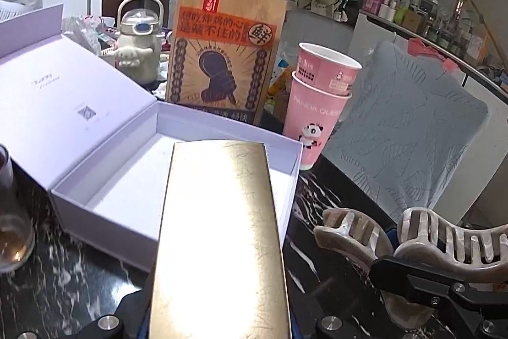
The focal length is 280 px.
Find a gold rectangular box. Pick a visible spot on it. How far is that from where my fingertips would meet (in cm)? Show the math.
Where the fingertips would meet: pixel (216, 269), depth ≈ 13.1 cm
Gold rectangular box: pixel (219, 294), depth ≈ 8.5 cm
Forward = object depth − fingertip depth = 8.5 − 13.1 = -4.6 cm
Right of the fingertips ≈ 0.1 cm
Down from the fingertips ≈ -0.4 cm
Straight-line distance = √(forward² + right² + down²) = √((-4.6)² + 0.1² + (-0.4)²) = 4.6 cm
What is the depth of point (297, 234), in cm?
32.1
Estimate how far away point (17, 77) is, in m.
0.273
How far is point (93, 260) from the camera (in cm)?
25.9
